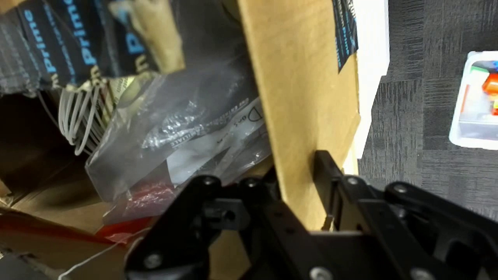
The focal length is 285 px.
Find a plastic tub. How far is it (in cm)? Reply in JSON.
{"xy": [474, 136], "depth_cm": 108.2}
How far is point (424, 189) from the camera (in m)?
1.37
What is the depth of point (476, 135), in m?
1.08
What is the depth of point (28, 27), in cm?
12.5
